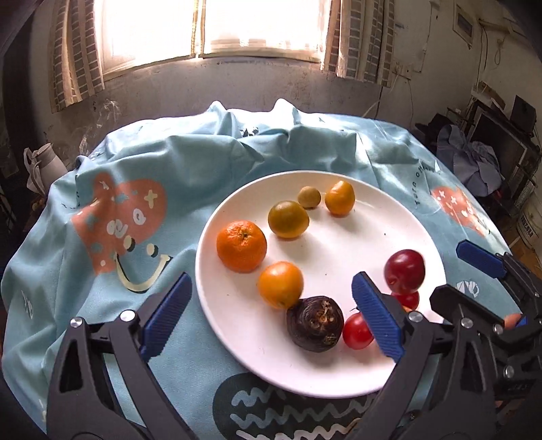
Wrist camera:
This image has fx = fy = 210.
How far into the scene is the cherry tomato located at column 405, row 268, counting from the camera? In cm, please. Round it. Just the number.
14
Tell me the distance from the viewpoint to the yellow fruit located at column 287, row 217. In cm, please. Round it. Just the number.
20
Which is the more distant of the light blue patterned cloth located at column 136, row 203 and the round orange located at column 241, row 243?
light blue patterned cloth
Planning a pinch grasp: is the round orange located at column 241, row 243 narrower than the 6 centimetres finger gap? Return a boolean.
true
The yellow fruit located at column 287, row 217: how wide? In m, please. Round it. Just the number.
0.04
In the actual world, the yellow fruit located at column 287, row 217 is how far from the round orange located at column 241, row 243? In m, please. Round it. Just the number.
0.05
